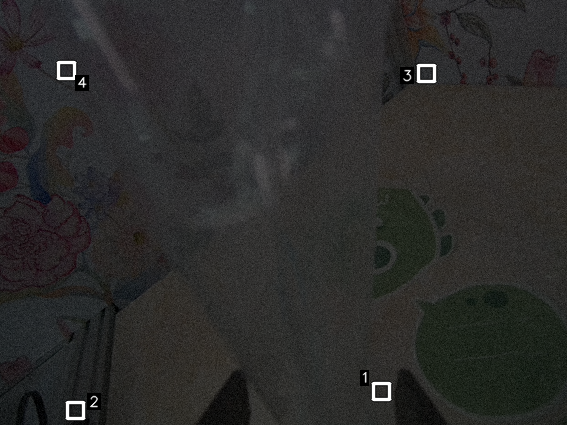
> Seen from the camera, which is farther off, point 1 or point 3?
point 3
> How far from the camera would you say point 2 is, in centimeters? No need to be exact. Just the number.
44
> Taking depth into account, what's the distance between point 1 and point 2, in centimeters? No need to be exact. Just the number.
41
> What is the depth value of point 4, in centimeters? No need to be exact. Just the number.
48
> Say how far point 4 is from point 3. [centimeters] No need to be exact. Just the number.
62
